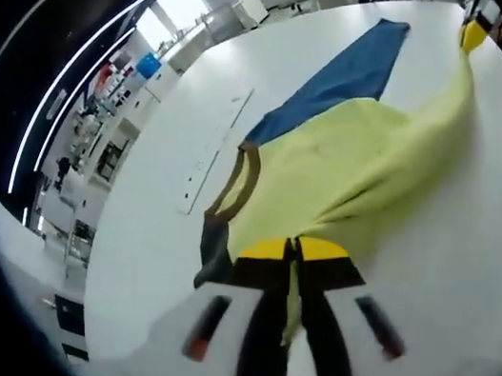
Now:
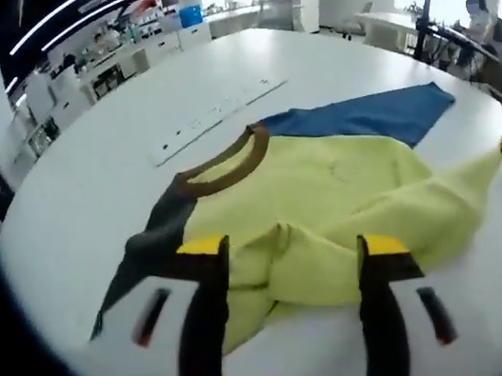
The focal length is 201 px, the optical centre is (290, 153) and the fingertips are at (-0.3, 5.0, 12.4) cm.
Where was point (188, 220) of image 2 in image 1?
[228, 242]
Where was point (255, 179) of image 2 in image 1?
[261, 187]
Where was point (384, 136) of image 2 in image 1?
[350, 99]
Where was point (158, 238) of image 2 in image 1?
[214, 266]
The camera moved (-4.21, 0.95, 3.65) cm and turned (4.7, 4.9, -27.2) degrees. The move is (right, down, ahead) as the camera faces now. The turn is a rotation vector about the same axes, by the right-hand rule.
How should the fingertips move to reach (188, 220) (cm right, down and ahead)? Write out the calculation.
Same point in image 1: (228, 242)
Lens distortion: large, but it mostly cancels out here
Corrected for the turn = (228, 242) rotated by (-4.7, -4.9, 27.2) degrees = (166, 220)
Shift in x = 166 - 188 = -22 px
Pixels from centre = 166 - 290 = -124 px
Depth = (focal length · move right - pixels from centre · move ahead) / shift = (201 · (-4.21) - (-124) · 3.65) / (-22) = (-846.21 - (-452.6)) / (-22) = -393.61 / (-22) = 17.9 cm
Right of the camera ≈ -10.6 cm
Down from the camera ≈ 6.9 cm
Offset = (right, down, depth) - fingertips = (-10.6, 6.9, 17.9) - (-0.3, 5.0, 12.4) = (-10.3, 1.9, 5.5) cm
Would the fingertips close on that exact spot? no
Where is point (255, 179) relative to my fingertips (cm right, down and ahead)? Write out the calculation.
Same point in image 1: (261, 187)
Lens distortion: small
Corrected for the turn = (261, 187) rotated by (-4.7, -4.9, 27.2) degrees = (226, 183)
Shift in x = 226 - 255 = -29 px
Pixels from centre = 226 - 290 = -64 px
Depth = (focal length · move right - pixels from centre · move ahead) / shift = (201 · (-4.21) - (-64) · 3.65) / (-29) = (-846.21 - (-233.6)) / (-29) = -612.61 / (-29) = 21.1 cm
Right of the camera = (x - centre x) · depth / focal length = (255 - 290) · 21.1 / 201 = -3.7 cm
Down from the camera = (y - centre y) · depth / focal length = (179 - 153) · 21.1 / 201 = 2.7 cm
Offset = (right, down, depth) - fingertips = (-3.7, 2.7, 21.1) - (-0.3, 5.0, 12.4) = (-3.4, -2.3, 8.7) cm
Would the fingertips close on that exact spot? no
